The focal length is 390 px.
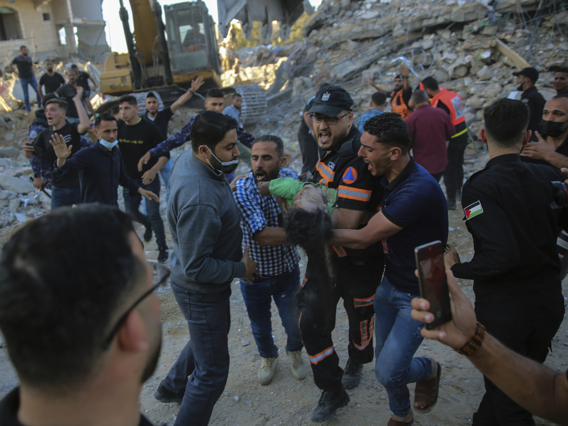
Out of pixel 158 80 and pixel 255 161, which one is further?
pixel 158 80

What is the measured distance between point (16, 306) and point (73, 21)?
94.0 ft

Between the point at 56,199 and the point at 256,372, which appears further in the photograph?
the point at 56,199

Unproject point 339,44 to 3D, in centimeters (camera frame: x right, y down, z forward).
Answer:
(181, -550, 1283)

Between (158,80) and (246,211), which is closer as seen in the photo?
(246,211)

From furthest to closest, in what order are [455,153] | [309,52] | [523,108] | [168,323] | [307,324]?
[309,52] → [455,153] → [168,323] → [307,324] → [523,108]

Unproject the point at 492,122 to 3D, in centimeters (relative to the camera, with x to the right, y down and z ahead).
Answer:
(119, -51, 225)

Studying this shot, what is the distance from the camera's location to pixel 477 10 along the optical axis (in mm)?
10126

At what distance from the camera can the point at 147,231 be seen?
19.8 feet

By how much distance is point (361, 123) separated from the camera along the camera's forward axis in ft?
17.3

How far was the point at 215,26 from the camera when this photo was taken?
13313mm

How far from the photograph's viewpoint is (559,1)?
9293 mm

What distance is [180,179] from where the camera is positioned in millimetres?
2374

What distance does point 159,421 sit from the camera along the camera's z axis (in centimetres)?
294

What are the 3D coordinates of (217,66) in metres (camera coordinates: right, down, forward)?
(-2.05, -4.49, 11.97)

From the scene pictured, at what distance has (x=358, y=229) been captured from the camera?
8.33ft

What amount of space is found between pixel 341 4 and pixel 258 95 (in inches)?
190

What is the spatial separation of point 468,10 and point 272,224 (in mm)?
10108

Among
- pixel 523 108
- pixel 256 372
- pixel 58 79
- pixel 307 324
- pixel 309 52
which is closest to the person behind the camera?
pixel 523 108

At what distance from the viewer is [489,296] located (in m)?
2.19

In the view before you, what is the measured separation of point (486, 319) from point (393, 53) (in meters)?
10.8

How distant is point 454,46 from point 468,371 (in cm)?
951

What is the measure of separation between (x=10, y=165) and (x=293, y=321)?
8.67 meters
